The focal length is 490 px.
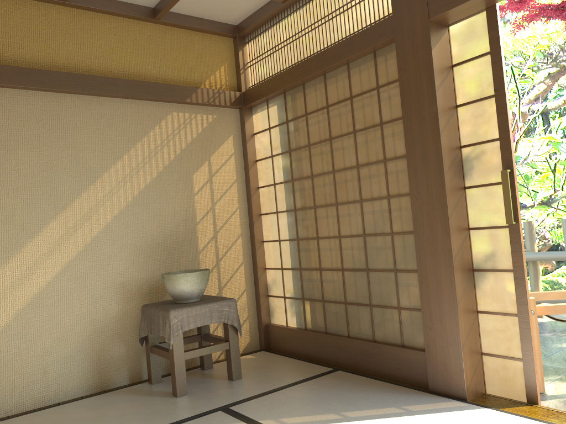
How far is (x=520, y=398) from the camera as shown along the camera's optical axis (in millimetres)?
2764

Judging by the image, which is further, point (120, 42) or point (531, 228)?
point (531, 228)

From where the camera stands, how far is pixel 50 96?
11.8 feet

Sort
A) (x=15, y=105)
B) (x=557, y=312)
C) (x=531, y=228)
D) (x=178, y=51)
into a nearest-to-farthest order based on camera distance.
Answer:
(x=557, y=312), (x=15, y=105), (x=178, y=51), (x=531, y=228)

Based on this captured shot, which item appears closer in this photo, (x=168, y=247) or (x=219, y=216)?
(x=168, y=247)

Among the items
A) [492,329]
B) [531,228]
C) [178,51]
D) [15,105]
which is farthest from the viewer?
[531,228]

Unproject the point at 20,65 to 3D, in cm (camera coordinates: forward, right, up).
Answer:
(348, -187, 104)

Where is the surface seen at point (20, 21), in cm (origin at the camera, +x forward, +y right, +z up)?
(351, -188, 137)

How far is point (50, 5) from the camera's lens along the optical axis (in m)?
3.64

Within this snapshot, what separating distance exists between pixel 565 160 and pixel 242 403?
6.96m

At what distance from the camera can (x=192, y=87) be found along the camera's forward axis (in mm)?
4210

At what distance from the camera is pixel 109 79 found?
12.4 ft

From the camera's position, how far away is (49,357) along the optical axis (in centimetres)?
344

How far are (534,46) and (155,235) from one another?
7110mm

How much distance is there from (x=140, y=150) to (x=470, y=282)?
266 centimetres

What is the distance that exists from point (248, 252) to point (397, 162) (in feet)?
5.90

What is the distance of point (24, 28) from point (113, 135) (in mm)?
943

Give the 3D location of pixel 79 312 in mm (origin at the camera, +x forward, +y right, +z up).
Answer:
(3586, -1486, -734)

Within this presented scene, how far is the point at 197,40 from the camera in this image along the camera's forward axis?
14.3 ft

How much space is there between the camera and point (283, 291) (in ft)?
14.1

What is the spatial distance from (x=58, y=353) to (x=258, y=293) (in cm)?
170

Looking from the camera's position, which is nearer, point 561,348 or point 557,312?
point 557,312

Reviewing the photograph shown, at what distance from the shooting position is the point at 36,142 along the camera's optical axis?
3.51 metres
